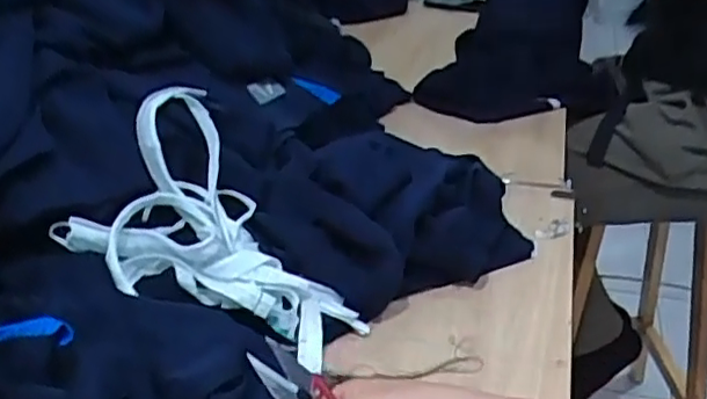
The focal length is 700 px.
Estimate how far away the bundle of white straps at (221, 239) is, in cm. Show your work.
Edge pixels: (140, 154), (369, 329)
Real size ≈ 25.4 cm
Size in the image = sqrt((369 - 140)^2 + (329 - 154)^2) = 288 px
Depth = focal length * real size / size in the image = 700 * 25.4 / 288 = 61.7 cm
